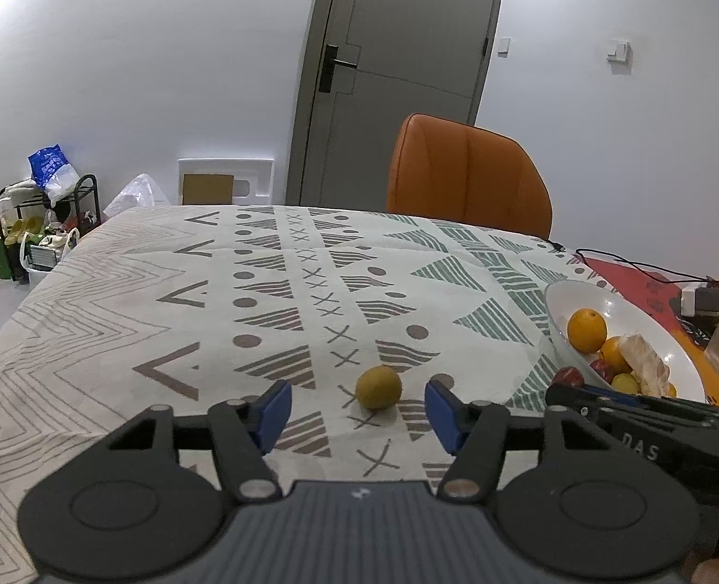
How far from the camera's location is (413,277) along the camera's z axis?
1.128ft

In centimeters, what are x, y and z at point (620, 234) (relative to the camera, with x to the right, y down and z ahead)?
(81.1, -18.6, 84.8)

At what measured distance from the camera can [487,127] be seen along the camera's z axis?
1.513 m

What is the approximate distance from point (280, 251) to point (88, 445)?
10.11 inches

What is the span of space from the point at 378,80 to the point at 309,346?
157.9cm

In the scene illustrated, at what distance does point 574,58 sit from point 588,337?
4.177 ft

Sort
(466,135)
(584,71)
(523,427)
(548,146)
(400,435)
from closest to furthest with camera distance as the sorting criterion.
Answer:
(523,427)
(400,435)
(466,135)
(584,71)
(548,146)

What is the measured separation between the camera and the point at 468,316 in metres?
0.301

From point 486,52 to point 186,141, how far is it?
1.545 meters

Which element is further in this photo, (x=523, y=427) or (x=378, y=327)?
(x=378, y=327)

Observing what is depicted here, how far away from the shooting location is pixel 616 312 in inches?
12.70

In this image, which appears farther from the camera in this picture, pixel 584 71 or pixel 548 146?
pixel 548 146

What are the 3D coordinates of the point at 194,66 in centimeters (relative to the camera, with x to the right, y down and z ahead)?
(-73.7, -102.1, 119.4)

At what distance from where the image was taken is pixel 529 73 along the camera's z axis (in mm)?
1161

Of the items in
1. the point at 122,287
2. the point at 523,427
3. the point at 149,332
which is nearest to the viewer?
the point at 523,427

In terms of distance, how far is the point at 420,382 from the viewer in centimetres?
22.5

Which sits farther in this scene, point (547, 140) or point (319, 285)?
point (547, 140)

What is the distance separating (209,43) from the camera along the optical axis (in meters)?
1.151

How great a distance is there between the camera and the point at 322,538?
0.148ft

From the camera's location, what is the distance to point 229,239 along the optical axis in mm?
354

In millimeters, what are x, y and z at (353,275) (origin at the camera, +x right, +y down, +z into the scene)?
(-5, -15, 326)

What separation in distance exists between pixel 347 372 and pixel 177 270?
185 mm

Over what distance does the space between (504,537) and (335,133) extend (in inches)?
66.20
